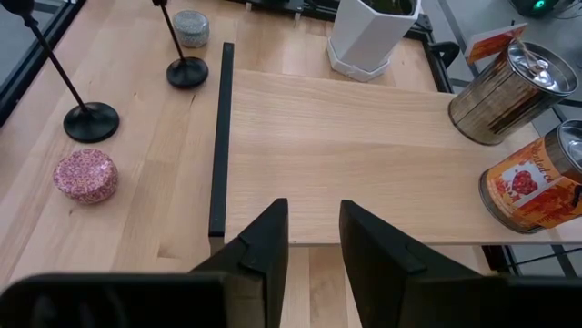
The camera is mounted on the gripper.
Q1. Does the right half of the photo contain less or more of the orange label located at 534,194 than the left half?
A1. more

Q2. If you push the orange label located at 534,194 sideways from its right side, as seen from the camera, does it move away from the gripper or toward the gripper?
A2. toward the gripper

